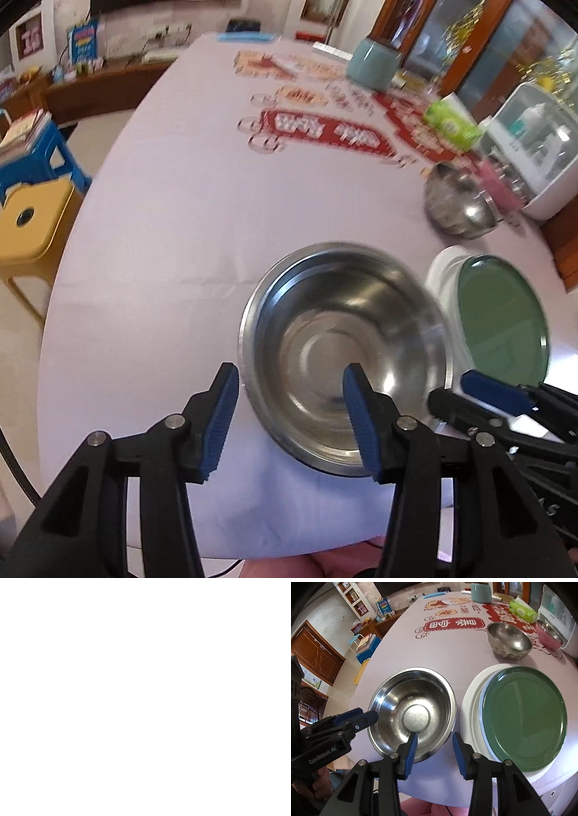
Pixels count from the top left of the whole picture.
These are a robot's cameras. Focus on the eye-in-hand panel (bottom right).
Input: How far would I have to move to get from the surface at (421, 711) to the surface at (356, 642) in a straight line?
Output: ~237.9 centimeters
Input: Does the camera see the surface at (395, 692) at a greater distance than the green plate at (524, 718)? Write 1 for yes and 0 for no.
Output: 1
Input: Looking at this photo, would you say the white plate at (472, 697) is nearer to the camera than the surface at (399, 761)? Write 1 for yes and 0 for no.
Output: 0
Input: From where this photo was taken, how far away is the surface at (356, 642)?
Output: ~148.9 centimeters
